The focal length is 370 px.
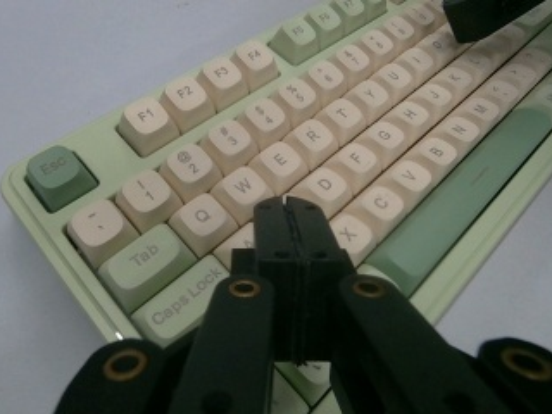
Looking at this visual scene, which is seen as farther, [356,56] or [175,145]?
[356,56]

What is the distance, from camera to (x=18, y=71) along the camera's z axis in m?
0.20

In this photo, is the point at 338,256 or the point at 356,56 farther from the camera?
the point at 356,56

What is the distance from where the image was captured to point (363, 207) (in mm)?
138

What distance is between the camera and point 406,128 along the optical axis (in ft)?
0.54

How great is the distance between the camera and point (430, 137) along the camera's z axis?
165 mm

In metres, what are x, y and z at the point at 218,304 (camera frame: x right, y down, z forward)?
(-0.010, 0.017, 0.066)

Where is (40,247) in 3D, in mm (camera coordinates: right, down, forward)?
(-78, 14, 117)

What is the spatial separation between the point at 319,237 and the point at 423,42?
0.519 feet

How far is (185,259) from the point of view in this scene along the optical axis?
120mm

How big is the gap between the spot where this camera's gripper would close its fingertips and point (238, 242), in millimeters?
19

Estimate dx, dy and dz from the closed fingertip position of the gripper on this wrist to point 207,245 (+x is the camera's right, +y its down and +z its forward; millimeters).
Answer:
(-24, 7, 11)

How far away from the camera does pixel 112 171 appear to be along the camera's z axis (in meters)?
0.14

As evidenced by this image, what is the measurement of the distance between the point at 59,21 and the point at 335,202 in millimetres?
215

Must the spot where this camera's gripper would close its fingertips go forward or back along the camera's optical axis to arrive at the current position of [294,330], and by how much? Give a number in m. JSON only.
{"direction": "back", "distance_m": 0.036}

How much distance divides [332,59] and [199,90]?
0.219ft

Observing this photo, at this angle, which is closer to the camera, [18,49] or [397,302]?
[397,302]

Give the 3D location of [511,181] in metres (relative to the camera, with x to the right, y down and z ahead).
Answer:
(0.096, -0.010, 0.161)

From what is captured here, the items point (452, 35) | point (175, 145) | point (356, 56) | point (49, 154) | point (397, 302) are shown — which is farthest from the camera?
point (452, 35)

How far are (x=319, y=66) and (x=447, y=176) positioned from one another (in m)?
0.07

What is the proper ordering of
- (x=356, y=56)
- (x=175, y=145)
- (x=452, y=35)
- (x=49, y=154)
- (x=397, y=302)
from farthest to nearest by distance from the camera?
1. (x=452, y=35)
2. (x=356, y=56)
3. (x=175, y=145)
4. (x=49, y=154)
5. (x=397, y=302)

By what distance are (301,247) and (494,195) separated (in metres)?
0.11

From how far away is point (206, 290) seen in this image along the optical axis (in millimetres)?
113

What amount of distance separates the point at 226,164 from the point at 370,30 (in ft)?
0.39

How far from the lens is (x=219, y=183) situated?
134mm

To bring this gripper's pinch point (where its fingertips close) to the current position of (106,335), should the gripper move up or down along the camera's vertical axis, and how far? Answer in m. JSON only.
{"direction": "down", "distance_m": 0.032}

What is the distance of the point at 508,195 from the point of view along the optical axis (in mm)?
157
